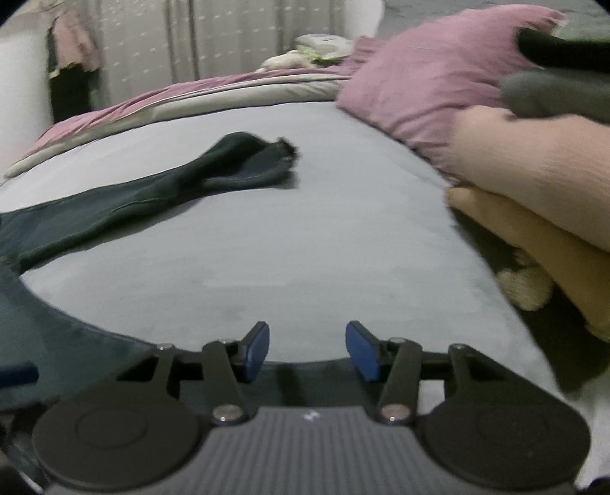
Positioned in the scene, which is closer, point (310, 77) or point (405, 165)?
point (405, 165)

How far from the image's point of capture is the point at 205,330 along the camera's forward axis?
212 mm

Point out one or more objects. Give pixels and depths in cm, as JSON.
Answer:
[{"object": "grey bed", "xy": [305, 236], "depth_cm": 29.9}]

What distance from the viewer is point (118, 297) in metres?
0.236

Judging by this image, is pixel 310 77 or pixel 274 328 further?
pixel 310 77

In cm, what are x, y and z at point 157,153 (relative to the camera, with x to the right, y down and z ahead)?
(-36.1, -25.3, 56.4)

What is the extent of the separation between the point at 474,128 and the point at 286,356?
10.15 inches

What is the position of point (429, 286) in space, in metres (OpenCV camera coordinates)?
(0.109, 0.024, 0.240)

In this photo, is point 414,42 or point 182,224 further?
point 414,42

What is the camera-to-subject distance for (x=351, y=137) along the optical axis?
553mm

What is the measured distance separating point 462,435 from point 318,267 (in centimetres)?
22.3

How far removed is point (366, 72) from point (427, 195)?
0.497 m

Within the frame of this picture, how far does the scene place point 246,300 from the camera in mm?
235

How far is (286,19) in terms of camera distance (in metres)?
1.666

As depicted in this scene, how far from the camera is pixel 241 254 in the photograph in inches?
11.03

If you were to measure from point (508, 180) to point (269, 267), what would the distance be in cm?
22.4

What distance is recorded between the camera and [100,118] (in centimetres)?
81.7

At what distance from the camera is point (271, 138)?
56.9 centimetres
